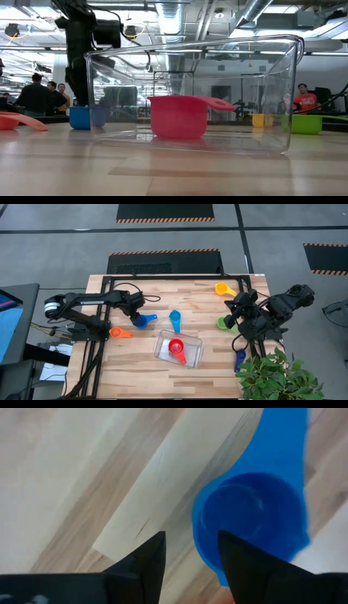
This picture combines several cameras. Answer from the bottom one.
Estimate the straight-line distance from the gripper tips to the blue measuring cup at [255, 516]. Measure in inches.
3.1
